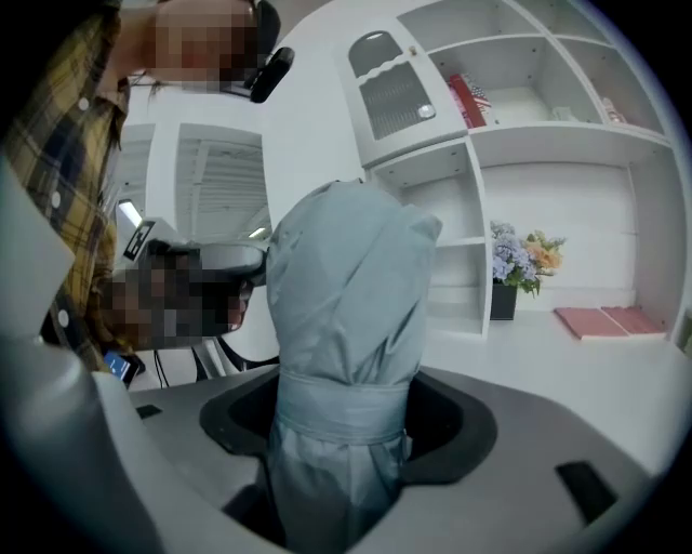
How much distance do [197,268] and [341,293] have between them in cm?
14.1

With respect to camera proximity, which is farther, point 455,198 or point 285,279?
point 455,198

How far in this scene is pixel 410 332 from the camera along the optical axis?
75 millimetres

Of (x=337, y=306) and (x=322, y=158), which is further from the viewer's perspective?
(x=322, y=158)

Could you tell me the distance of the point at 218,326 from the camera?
14.1cm

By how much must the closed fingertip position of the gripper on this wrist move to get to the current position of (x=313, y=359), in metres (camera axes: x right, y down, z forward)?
(-0.009, -0.015, -0.033)

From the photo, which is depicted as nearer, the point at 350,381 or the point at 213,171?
the point at 350,381

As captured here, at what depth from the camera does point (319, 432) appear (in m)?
0.07

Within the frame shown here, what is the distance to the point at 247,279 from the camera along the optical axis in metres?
0.16

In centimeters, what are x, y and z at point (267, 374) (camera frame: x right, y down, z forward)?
(-4.4, 5.4, 8.0)

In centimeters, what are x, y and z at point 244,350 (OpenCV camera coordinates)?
(-36.9, 25.5, 51.7)

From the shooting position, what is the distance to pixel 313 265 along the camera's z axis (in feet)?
0.26

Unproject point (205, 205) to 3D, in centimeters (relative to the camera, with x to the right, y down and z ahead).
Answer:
(-249.2, -134.6, 223.7)

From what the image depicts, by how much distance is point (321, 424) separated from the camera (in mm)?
65

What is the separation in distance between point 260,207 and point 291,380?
4.02 metres

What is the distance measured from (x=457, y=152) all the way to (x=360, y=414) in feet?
1.74

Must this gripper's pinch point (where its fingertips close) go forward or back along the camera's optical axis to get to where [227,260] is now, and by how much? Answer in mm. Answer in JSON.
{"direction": "forward", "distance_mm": 24}

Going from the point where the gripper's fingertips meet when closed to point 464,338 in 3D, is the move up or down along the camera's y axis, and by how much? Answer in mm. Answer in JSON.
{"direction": "down", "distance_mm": 96}

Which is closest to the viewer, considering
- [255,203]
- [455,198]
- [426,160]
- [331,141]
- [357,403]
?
[357,403]

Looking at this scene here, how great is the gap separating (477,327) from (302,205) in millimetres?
506

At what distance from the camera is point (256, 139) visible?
1.20m

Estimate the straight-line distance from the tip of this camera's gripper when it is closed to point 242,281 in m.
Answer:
0.13

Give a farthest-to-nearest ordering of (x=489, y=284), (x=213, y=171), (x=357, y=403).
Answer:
(x=213, y=171) > (x=489, y=284) > (x=357, y=403)

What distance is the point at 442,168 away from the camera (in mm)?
399

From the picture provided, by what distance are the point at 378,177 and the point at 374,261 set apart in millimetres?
471

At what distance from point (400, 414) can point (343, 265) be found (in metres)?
0.09

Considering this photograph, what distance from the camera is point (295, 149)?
3.074ft
